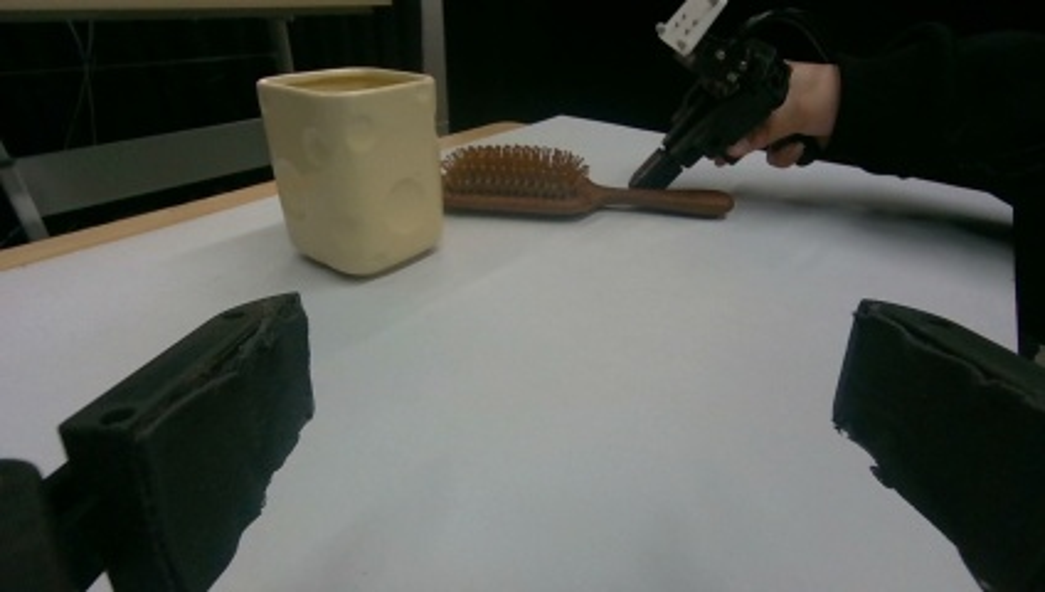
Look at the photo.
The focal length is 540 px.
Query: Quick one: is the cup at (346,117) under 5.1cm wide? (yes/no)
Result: no
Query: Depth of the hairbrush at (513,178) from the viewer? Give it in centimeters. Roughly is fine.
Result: Approximately 40cm.
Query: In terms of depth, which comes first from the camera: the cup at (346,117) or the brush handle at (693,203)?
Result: the cup
